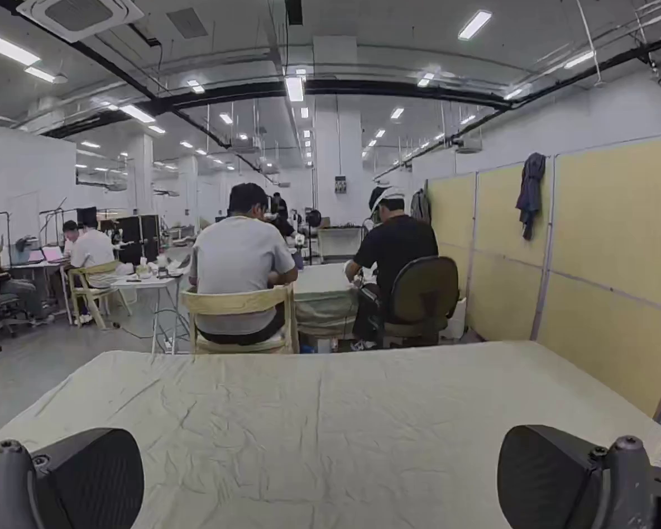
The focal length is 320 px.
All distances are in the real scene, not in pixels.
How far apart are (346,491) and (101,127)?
8.107 m

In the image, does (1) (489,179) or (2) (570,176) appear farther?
(1) (489,179)

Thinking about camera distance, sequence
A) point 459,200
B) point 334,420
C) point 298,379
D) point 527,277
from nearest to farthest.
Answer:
1. point 334,420
2. point 298,379
3. point 527,277
4. point 459,200

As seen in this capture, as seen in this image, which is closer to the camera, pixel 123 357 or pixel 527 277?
pixel 123 357

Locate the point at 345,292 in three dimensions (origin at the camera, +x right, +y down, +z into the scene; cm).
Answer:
(11.0, 19.9, 226.5)

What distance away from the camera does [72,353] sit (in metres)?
2.191

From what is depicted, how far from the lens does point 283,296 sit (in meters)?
1.469

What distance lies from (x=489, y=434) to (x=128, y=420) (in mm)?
1021

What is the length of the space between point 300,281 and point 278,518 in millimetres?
2106

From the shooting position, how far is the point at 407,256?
1.844 m

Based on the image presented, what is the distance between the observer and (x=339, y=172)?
671.4cm

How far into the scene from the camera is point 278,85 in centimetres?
573.3

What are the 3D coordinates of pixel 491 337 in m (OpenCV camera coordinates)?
(1.250, 0.558, 2.229)

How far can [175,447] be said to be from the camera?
660mm

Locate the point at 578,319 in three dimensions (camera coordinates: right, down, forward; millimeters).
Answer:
(1290, 271, 1314)

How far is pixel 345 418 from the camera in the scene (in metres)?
0.823

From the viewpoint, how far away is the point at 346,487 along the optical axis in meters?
0.567

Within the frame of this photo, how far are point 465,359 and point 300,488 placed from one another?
83.1 centimetres

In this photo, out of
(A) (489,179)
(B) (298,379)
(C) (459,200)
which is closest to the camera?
(B) (298,379)

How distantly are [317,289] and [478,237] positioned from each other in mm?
1407

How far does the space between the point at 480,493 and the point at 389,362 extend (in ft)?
2.186

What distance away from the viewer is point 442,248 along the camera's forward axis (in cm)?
327.2

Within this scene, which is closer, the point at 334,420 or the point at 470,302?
the point at 334,420
